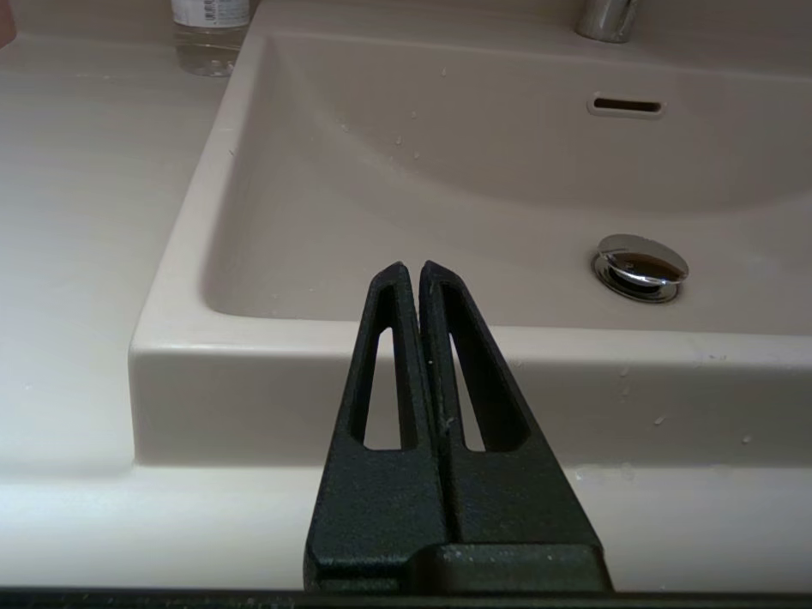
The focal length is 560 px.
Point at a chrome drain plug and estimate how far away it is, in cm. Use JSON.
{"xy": [640, 267], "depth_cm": 43.0}
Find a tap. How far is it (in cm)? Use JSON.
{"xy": [605, 22], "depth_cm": 49.7}
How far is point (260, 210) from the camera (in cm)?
29.0
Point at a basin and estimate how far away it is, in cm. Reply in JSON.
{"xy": [468, 142], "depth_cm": 47.8}
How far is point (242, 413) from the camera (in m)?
0.184
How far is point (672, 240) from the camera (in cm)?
48.4
